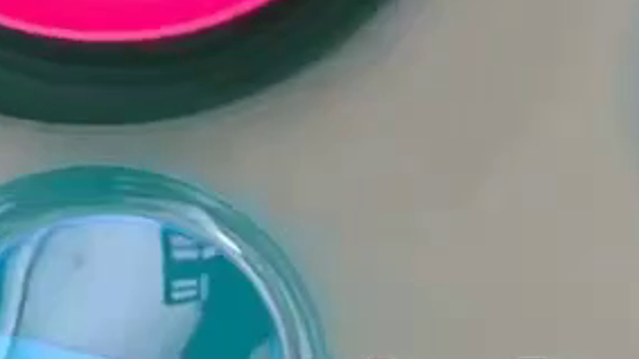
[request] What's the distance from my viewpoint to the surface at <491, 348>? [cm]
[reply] 27.9 centimetres
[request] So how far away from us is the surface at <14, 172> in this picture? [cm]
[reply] 26.6 centimetres
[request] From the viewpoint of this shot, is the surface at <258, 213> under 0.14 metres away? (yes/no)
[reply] no
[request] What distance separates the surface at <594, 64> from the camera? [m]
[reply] 0.281 metres
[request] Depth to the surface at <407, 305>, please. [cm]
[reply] 27.7 centimetres
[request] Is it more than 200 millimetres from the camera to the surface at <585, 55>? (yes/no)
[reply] yes
